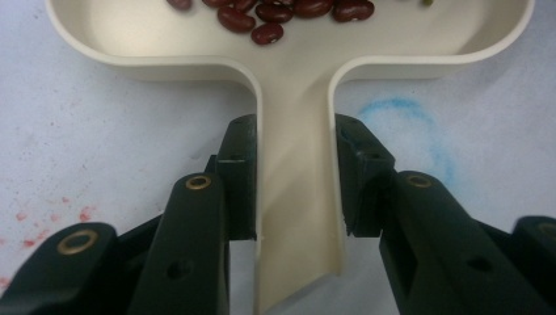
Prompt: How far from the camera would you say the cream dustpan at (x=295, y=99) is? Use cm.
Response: Around 10.9 cm.

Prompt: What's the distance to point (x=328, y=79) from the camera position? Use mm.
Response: Around 111 mm.

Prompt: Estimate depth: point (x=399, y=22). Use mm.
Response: Around 117 mm.

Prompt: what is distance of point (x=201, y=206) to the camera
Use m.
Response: Around 0.063 m.

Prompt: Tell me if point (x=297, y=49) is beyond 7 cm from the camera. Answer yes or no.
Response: Yes.

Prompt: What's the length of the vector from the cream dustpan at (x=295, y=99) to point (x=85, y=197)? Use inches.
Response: Around 3.7 in.

